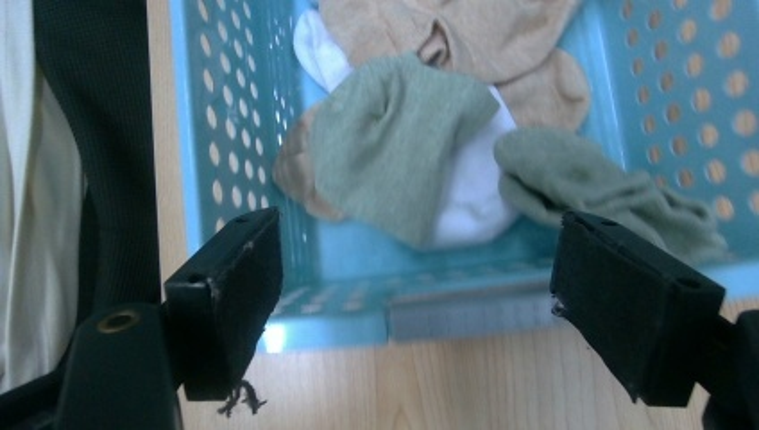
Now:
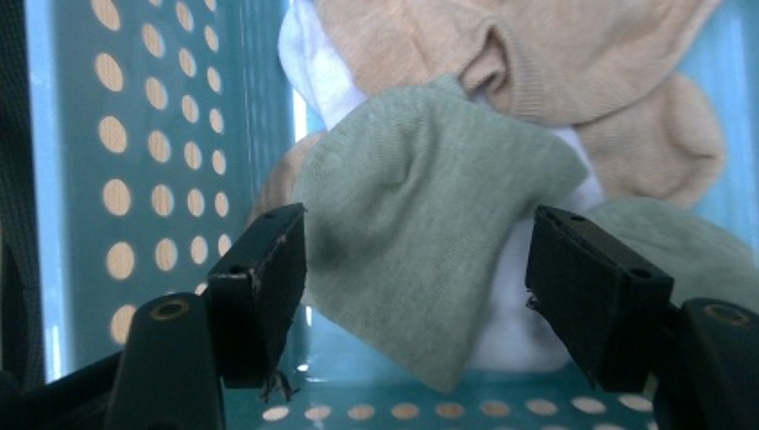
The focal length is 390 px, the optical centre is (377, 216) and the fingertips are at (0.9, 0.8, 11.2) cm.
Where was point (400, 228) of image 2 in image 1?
[383, 144]
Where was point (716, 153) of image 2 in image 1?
[584, 96]
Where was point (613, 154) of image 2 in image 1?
[524, 104]
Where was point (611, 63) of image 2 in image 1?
[518, 45]
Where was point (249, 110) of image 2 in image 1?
[272, 90]
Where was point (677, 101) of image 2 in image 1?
[561, 67]
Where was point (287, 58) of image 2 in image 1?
[300, 50]
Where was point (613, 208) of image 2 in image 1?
[523, 133]
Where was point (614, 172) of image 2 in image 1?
[526, 116]
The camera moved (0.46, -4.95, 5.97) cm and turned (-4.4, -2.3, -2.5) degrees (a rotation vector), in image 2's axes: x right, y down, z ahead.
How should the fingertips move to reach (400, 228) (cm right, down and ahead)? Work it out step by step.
Same point in image 1: (383, 144)
Lens distortion: small
Without the rotation = (383, 144) rotated by (4.4, 2.3, 2.5) degrees = (403, 113)
Parallax in y = 113 − 228 = -115 px
Pixels from centre = 113 − 216 = -103 px
Depth = (focal length × move down − pixels from centre × move ahead) / parallax = (390 × (-4.95) − (-103) × 5.97) / (-115) = (-1930.5 − (-614.91)) / (-115) = -1315.59 / (-115) = 11.4 cm
Right of the camera = (x − centre x) × depth / focal length = (400 − 377) × 11.4 / 390 = 0.7 cm
Down from the camera = (y − centre y) × depth / focal length = (228 − 216) × 11.4 / 390 = 0.4 cm
Offset = (right, down, depth) − fingertips = (0.7, 0.4, 11.4) − (0.9, 0.8, 11.2) = (-0.2, -0.4, 0.2) cm
If I closed now, would that point be between the fingertips? yes
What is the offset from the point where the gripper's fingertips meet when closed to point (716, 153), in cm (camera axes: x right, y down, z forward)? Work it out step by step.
Same point in image 1: (584, 96)
Lens distortion: small
Without the rotation = (584, 96) rotated by (4.4, 2.3, 2.5) degrees = (616, 69)
Parallax in x = 616 − 716 = -100 px
Pixels from centre = 616 − 377 = 239 px
Depth = (focal length × move right − pixels from centre × move ahead) / parallax = (390 × 0.46 − 239 × 5.97) / (-100) = (179.4 − 1426.83) / (-100) = -1247.43 / (-100) = 12.5 cm
Right of the camera = (x − centre x) × depth / focal length = (716 − 377) × 12.5 / 390 = 10.9 cm
Down from the camera = (y − centre y) × depth / focal length = (153 − 216) × 12.5 / 390 = -2.0 cm
Offset = (right, down, depth) − fingertips = (10.9, -2.0, 12.5) − (0.9, 0.8, 11.2) = (10.0, -2.8, 1.3) cm
If I closed now, would that point be between the fingertips? no
